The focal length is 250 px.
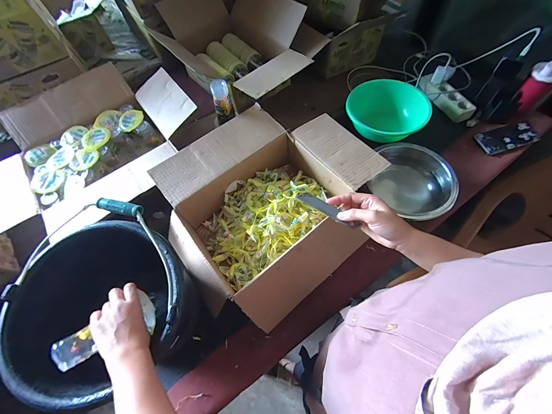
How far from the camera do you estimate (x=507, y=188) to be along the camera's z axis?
915mm

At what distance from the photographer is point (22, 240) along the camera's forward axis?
51.08 inches

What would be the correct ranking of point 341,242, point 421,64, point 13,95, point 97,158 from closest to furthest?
point 341,242 < point 97,158 < point 13,95 < point 421,64

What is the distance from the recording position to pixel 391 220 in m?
0.35

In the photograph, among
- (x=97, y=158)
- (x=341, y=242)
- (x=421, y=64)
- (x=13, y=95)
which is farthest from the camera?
(x=421, y=64)

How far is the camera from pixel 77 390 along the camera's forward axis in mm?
351

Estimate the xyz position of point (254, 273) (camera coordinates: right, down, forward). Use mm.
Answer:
(-49, 151, 573)

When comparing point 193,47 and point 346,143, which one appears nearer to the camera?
point 346,143

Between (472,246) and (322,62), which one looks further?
(472,246)

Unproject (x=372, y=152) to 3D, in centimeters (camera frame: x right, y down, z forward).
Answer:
(23.2, -13.1, 60.1)

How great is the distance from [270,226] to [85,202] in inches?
17.38

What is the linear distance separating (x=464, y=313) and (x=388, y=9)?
1.12m

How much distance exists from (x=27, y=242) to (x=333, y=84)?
1.67 m

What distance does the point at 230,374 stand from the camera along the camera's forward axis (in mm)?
520

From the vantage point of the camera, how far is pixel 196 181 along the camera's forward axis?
58.3 centimetres

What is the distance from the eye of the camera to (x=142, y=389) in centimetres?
27.5

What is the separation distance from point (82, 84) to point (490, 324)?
99.6cm

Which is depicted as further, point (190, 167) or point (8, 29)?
point (8, 29)

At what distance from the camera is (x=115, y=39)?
107.2cm

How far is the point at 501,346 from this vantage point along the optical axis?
17.4 cm

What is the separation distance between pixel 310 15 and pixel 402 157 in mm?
645

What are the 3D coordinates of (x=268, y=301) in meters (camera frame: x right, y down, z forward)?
(-0.016, 0.188, 0.499)

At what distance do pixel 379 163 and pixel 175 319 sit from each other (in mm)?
520
